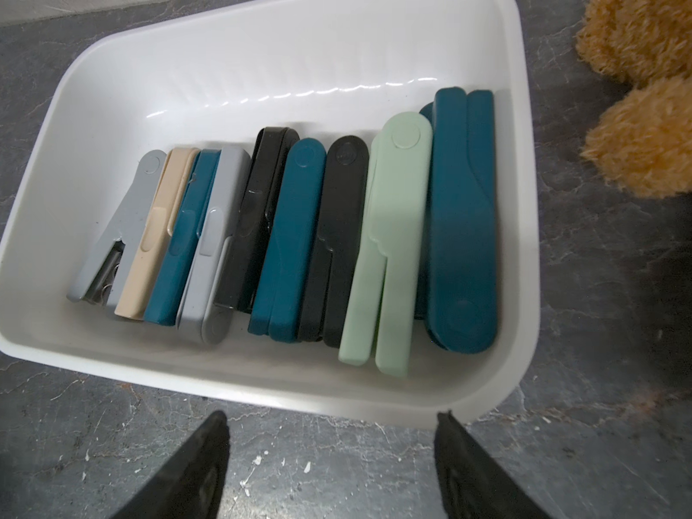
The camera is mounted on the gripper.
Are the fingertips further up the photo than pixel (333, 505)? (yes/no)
yes
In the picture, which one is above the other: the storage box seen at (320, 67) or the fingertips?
the storage box seen at (320, 67)
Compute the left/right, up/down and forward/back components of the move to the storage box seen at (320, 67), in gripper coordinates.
14 millimetres to the left, 113 millimetres up and 215 millimetres forward
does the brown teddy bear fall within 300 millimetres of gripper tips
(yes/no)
yes
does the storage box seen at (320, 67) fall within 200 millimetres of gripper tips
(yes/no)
no
